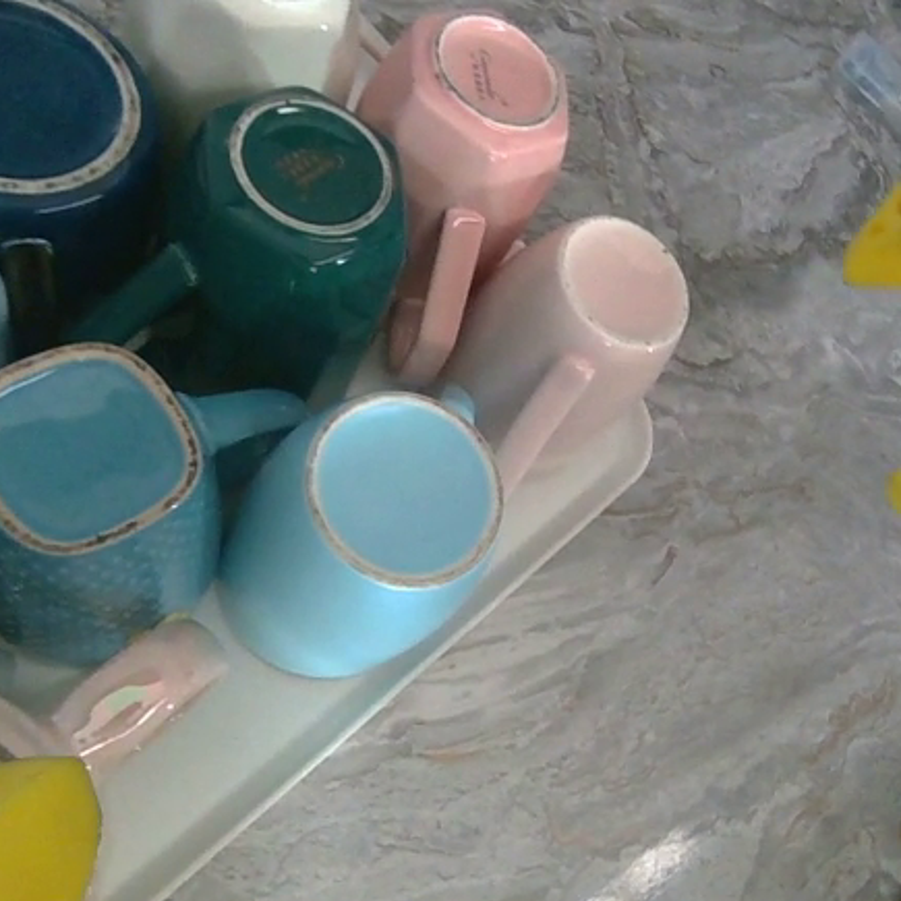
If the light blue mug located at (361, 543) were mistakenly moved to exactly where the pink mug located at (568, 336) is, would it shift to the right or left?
right

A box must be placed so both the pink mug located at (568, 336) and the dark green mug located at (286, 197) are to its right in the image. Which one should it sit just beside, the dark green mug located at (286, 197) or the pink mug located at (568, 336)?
the dark green mug

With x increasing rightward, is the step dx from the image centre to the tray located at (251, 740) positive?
no

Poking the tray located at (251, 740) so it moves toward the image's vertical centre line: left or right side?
left

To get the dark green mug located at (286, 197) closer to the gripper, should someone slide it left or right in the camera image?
right

